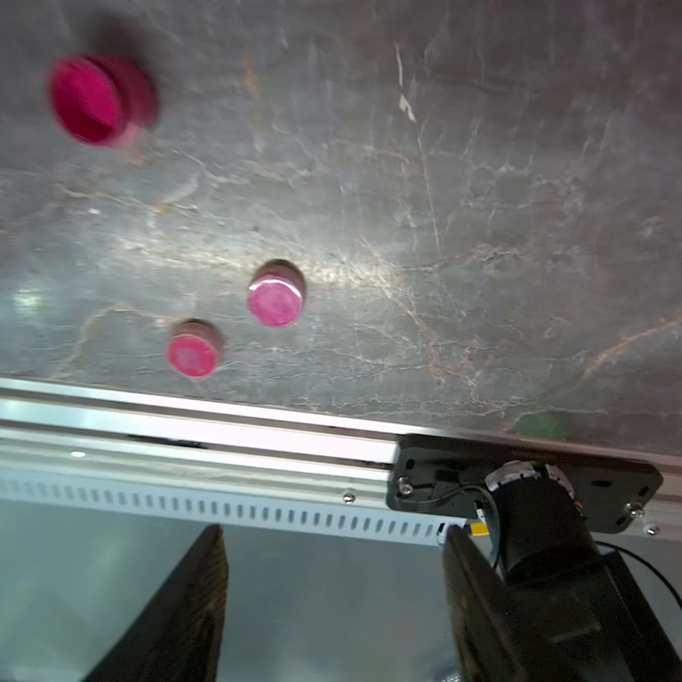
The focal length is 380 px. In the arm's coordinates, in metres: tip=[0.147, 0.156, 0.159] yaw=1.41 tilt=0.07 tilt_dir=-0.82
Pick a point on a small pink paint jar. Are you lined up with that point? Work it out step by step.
Small pink paint jar: at (277, 287)
Where the gripper would land: (351, 288)
Error right in the image: about -0.041 m
Error up in the image: about 0.004 m
Image right, in the arm's axes = (cos(yaw), sin(yaw)) = (cos(1.41), sin(1.41)) = (0.160, 0.987)
Image up, in the arm's axes = (-sin(yaw), cos(yaw)) = (-0.987, 0.160)
Move = error right * image right + error up * image up = -0.041 * (0.160, 0.987) + 0.004 * (-0.987, 0.160) = (-0.011, -0.040) m
New position = tip + move = (0.147, 0.156) + (-0.011, -0.040) = (0.136, 0.116) m
Length of the move = sqrt((-0.011)^2 + (-0.040)^2) = 0.041 m
Lined up (within 0.02 m)? 0.041 >= 0.02, so no
